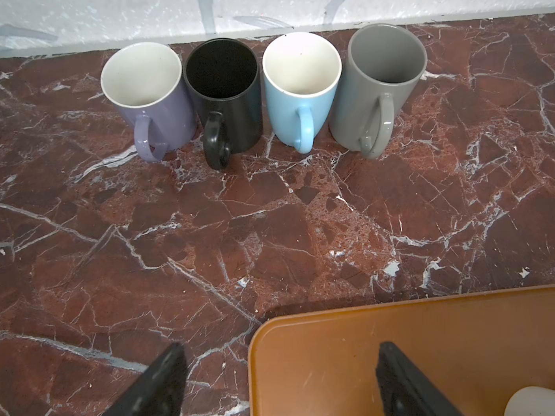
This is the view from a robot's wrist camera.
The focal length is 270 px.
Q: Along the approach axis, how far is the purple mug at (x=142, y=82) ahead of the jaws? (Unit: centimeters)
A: 29.7 cm
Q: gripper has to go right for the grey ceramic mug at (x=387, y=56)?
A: yes
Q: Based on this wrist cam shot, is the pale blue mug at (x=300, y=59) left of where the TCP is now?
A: no
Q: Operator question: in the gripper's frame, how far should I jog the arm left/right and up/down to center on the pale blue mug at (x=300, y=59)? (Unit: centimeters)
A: right 2.6 cm, up 9.3 cm
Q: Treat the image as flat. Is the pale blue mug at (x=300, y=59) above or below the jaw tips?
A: above
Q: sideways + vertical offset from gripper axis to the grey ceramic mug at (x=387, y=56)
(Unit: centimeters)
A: right 12.3 cm, up 9.6 cm
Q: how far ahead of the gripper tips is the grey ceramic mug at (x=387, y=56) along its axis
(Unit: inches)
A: 10.8 in
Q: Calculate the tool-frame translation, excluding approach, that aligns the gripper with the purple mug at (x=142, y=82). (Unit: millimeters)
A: left 167 mm, up 70 mm
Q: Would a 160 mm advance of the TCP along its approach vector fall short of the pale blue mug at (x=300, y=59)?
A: yes
